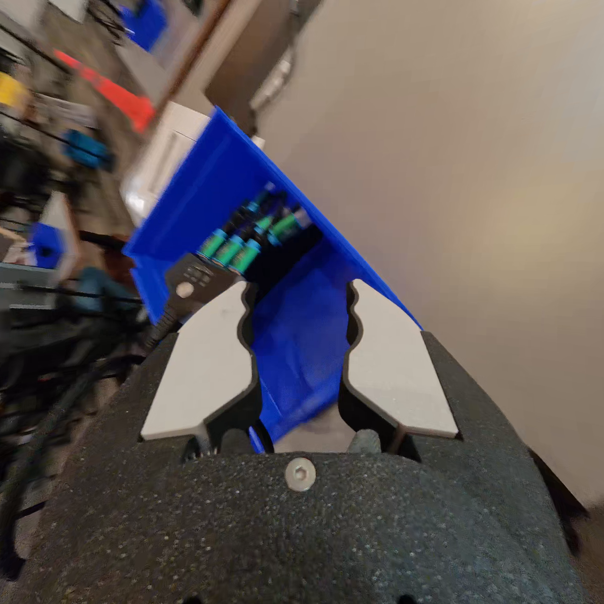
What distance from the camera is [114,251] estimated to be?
2.30 metres

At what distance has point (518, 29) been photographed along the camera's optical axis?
0.23 m

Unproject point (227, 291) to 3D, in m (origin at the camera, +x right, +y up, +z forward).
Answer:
(-0.034, 0.005, 0.115)

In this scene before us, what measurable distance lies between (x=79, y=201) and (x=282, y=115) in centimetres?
440.5

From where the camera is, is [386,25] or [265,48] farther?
[265,48]

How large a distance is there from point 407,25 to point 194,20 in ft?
5.11

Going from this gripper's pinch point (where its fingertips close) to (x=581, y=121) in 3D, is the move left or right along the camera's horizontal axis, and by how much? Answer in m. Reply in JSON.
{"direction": "right", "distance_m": 0.225}

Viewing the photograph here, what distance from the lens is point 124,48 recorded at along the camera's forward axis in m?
1.57

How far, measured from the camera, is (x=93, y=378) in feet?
0.53

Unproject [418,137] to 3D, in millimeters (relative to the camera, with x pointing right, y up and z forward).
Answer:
(121, 172, 264)

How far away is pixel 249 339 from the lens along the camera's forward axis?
10.5 cm

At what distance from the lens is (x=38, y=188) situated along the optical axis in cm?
280.0

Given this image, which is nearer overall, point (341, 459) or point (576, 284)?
point (341, 459)

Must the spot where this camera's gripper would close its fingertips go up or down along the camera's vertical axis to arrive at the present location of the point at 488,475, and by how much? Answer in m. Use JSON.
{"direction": "down", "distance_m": 0.046}

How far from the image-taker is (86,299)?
1.80 metres

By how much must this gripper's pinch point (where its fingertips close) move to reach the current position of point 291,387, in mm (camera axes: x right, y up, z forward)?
(-12, -113, 163)

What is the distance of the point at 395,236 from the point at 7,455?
459.6 cm

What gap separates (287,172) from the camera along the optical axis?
34.2 centimetres

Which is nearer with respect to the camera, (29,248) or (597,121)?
(597,121)

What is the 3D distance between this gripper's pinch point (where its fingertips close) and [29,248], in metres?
2.77

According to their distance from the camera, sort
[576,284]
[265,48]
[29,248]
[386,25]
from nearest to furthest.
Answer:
[576,284] → [386,25] → [265,48] → [29,248]

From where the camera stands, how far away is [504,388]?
0.21m

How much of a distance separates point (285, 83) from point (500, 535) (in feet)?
1.56

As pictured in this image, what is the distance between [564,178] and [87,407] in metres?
3.87

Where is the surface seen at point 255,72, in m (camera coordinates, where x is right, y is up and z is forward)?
(-0.071, 0.353, 0.389)

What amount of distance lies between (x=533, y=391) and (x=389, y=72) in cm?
35.1

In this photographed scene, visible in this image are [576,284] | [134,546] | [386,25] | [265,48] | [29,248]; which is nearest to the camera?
[134,546]
